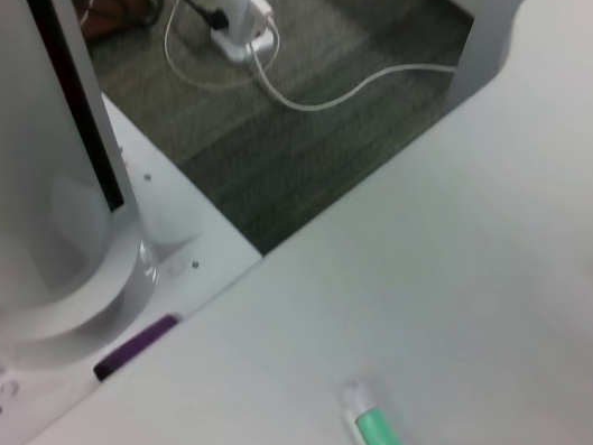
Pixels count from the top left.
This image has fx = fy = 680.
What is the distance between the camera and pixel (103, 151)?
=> 58.7 cm
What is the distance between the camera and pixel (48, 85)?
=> 48.8 cm
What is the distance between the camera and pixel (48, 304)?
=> 67.7 cm
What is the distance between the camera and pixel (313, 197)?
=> 114.1 cm
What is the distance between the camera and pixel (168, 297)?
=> 78.9 cm
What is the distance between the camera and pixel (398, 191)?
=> 28.8 cm
